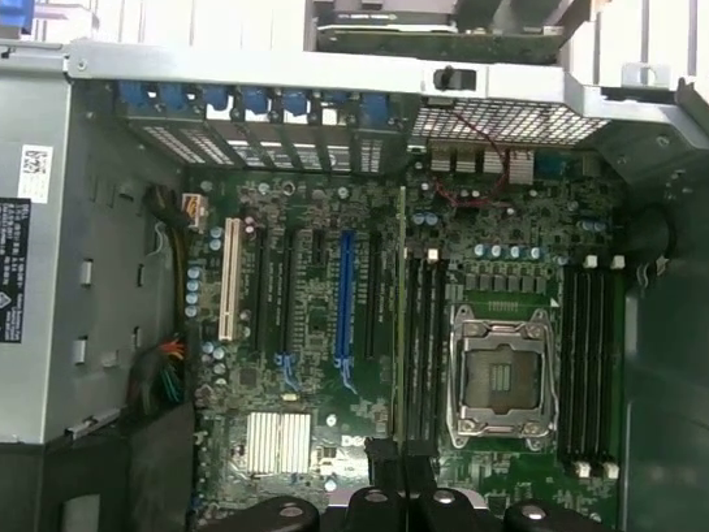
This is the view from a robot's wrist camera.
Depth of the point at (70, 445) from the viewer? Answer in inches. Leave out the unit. 9
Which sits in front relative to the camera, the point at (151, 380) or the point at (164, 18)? point at (151, 380)
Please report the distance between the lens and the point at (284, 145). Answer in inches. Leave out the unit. 12
